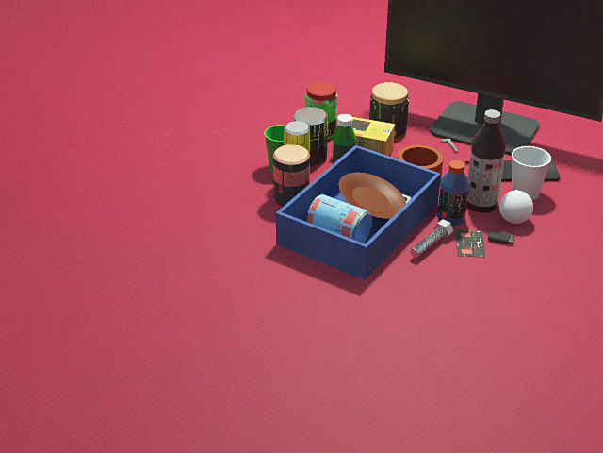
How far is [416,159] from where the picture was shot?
2.31 metres

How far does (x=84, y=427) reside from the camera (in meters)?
1.68

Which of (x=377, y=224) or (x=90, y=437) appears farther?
(x=377, y=224)

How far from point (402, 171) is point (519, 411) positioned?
0.65m

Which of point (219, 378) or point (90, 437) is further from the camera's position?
point (219, 378)

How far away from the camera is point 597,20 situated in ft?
7.18

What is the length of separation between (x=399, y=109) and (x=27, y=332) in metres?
0.97

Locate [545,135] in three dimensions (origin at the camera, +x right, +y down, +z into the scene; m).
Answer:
(0.554, -0.207, 2.428)

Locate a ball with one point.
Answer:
(516,207)

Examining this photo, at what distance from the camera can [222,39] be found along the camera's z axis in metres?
2.82

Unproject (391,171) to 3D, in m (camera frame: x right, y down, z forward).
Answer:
(0.187, -0.114, 2.212)

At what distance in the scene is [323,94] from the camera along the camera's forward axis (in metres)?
2.33

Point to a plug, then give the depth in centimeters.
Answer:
(500, 237), 208.4 centimeters

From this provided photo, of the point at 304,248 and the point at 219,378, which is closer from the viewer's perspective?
the point at 219,378

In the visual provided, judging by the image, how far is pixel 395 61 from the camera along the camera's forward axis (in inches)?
96.80

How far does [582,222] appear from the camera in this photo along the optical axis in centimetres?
214.8

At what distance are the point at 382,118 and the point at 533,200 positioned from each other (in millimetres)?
390

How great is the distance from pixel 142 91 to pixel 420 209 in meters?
0.83

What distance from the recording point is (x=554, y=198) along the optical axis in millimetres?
2217
